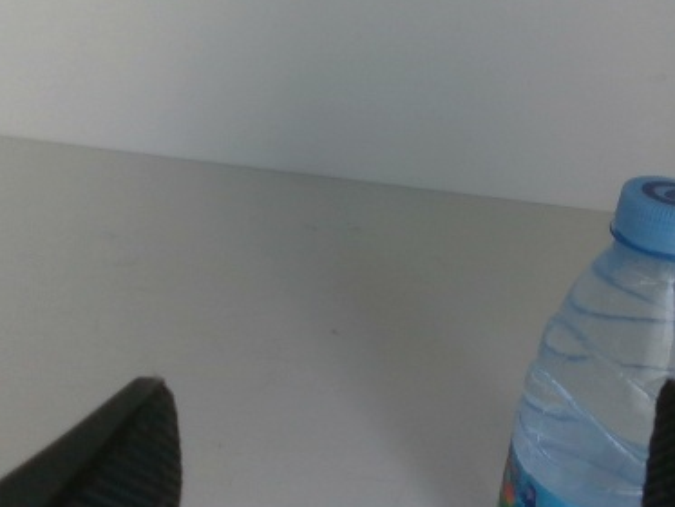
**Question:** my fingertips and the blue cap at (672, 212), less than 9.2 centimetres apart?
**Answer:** No.

